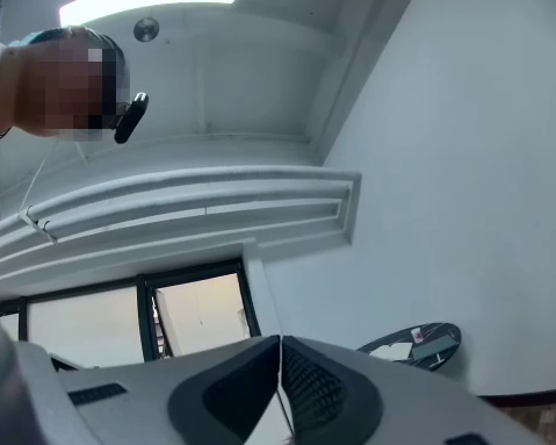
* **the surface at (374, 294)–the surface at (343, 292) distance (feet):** 1.1
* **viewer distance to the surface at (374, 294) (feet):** 4.5
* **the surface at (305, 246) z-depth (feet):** 5.0
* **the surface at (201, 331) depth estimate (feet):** 4.3
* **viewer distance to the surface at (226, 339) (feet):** 4.3
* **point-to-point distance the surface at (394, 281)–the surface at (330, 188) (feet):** 3.2
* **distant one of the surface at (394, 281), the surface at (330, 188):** surface at (330, 188)
